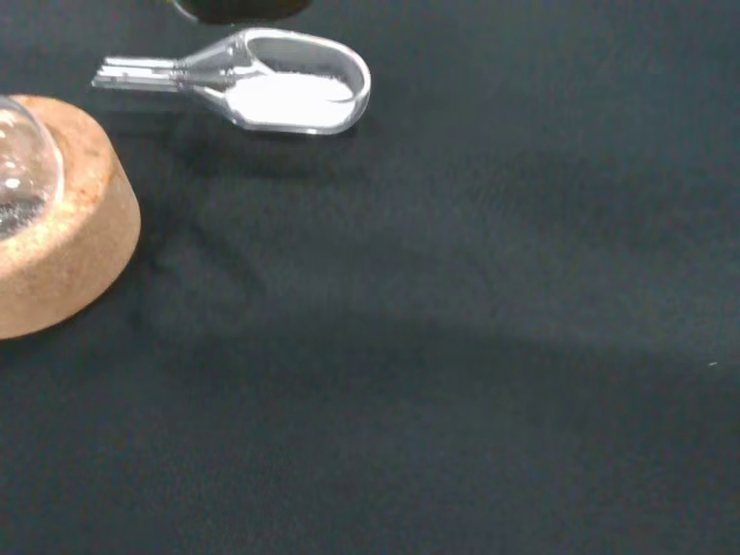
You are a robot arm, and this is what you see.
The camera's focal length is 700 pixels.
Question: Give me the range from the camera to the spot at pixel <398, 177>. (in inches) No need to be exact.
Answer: 10 inches.

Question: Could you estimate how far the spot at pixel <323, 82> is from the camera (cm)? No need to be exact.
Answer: 26 centimetres.

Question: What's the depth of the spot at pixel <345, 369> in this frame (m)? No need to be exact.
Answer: 0.21 metres.

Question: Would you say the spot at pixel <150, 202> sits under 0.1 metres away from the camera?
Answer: No.

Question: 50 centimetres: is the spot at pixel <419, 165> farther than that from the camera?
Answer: No.

